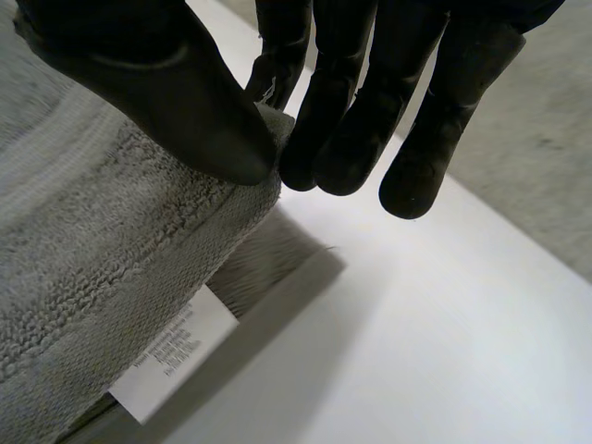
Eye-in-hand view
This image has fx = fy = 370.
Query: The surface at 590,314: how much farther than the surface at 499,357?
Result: 98 mm
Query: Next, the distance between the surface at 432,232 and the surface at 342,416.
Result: 244 mm
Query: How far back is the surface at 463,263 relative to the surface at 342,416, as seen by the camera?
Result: 157 mm
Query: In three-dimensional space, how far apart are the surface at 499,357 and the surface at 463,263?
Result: 106 mm
